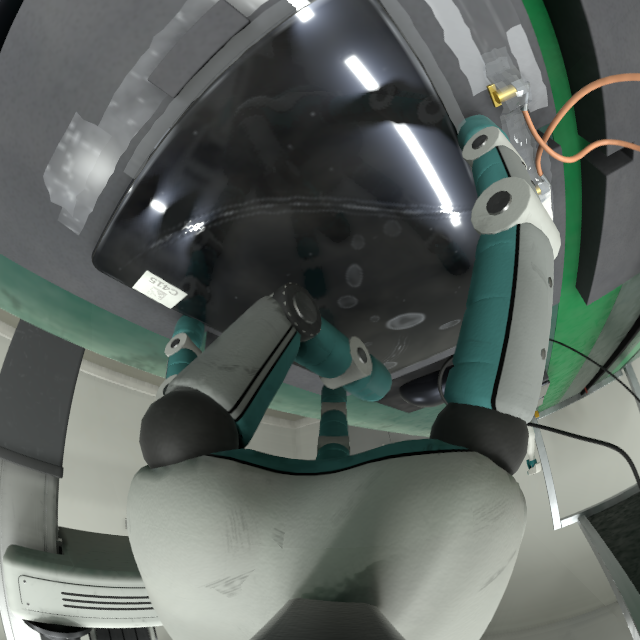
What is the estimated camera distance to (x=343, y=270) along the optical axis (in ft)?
0.463

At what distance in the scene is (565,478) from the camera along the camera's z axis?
139.7cm

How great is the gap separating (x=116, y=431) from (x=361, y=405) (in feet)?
7.196

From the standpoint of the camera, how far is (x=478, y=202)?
6.0 cm

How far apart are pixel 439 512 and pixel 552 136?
194mm

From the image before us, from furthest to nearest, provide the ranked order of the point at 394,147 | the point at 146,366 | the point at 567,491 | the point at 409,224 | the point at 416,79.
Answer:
the point at 567,491, the point at 146,366, the point at 409,224, the point at 394,147, the point at 416,79

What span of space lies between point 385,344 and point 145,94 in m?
0.204

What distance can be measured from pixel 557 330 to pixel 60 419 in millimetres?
703

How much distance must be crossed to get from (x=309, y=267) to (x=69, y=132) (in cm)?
12.5

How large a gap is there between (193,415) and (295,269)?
0.338 feet

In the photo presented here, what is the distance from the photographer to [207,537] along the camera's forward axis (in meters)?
0.028

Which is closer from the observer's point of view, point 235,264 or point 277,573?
point 277,573

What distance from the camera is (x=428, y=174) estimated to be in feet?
0.325

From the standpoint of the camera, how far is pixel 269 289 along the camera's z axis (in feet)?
0.482

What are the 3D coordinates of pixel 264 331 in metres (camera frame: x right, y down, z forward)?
(-0.013, 0.003, 0.067)

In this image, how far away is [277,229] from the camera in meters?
0.116

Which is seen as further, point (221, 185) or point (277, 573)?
point (221, 185)

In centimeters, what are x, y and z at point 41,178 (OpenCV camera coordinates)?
(-12.2, -6.2, 7.4)

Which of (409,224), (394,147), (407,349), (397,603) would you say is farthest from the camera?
(407,349)

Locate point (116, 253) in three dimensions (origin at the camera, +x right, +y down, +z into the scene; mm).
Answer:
(-96, -31, 111)

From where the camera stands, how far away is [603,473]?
3.906 ft

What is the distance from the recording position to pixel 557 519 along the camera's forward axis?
2.604 feet
